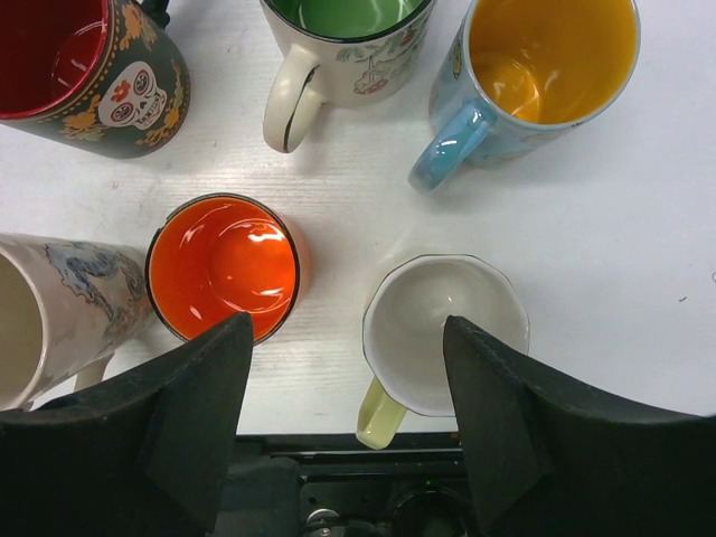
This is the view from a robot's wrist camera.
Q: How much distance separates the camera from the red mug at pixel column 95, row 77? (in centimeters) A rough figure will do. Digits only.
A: 22
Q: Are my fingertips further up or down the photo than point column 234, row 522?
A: up
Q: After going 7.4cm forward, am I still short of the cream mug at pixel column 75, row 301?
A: no
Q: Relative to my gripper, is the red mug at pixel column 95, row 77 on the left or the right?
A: left
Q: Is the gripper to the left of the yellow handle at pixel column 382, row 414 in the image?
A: yes
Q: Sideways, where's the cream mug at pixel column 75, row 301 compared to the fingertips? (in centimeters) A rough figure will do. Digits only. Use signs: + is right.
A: -14
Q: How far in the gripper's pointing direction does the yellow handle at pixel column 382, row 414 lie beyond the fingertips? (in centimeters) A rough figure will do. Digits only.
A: 1
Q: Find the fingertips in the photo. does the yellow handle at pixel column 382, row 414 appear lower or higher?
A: lower
